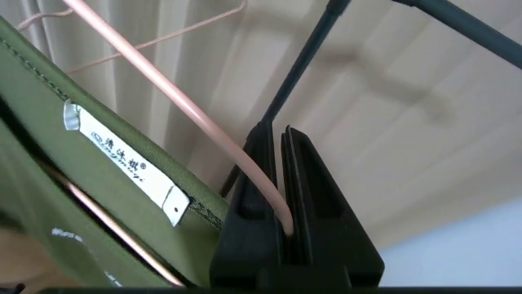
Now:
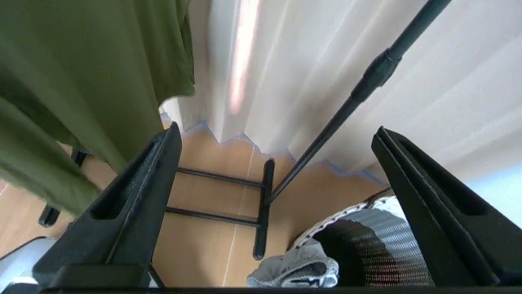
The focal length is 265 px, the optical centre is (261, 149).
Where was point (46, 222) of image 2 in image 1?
out of view
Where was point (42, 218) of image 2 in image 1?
out of view
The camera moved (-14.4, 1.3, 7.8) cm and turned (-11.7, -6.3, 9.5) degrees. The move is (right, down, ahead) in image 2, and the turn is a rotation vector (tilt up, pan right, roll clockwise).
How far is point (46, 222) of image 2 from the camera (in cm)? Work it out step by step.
Match in image 1: out of view, so can't triangulate
Depth ~ 86.8 cm
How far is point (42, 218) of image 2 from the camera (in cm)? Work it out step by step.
Match in image 1: out of view, so can't triangulate
Depth ~ 86.6 cm
